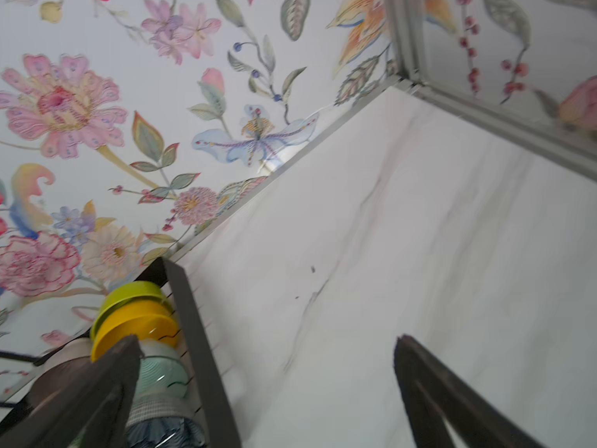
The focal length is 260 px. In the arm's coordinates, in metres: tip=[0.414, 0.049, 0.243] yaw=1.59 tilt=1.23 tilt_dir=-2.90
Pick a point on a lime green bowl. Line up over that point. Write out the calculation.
Lime green bowl: at (141, 289)
Where the gripper would land: (390, 402)
Gap right in the picture ~ -0.294 m
Gap up in the picture ~ 0.139 m
Picture right, in the arm's axes = (cos(yaw), sin(yaw)) = (cos(1.59), sin(1.59)) = (-0.019, 1.000)
Picture up, in the arm's axes = (-sin(yaw), cos(yaw)) = (-1.000, -0.019)
Move = gap right * picture right + gap up * picture up = -0.294 * (-0.019, 1.000) + 0.139 * (-1.000, -0.019) = (-0.133, -0.297) m
New position = tip + move = (0.414, 0.049) + (-0.133, -0.297) = (0.281, -0.248) m
Length of the move = sqrt((-0.133)**2 + (-0.297)**2) = 0.325 m
Lined up before moving (within 0.02 m)? 0.325 >= 0.02, so no
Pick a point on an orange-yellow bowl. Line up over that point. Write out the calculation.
Orange-yellow bowl: at (141, 318)
Where the gripper would land: (390, 402)
Gap right in the picture ~ -0.269 m
Gap up in the picture ~ 0.093 m
Picture right, in the arm's axes = (cos(yaw), sin(yaw)) = (cos(1.59), sin(1.59)) = (-0.019, 1.000)
Picture up, in the arm's axes = (-sin(yaw), cos(yaw)) = (-1.000, -0.019)
Move = gap right * picture right + gap up * picture up = -0.269 * (-0.019, 1.000) + 0.093 * (-1.000, -0.019) = (-0.088, -0.271) m
New position = tip + move = (0.414, 0.049) + (-0.088, -0.271) = (0.326, -0.222) m
Length of the move = sqrt((-0.088)**2 + (-0.271)**2) = 0.285 m
Lined up before moving (within 0.02 m)? 0.285 >= 0.02, so no
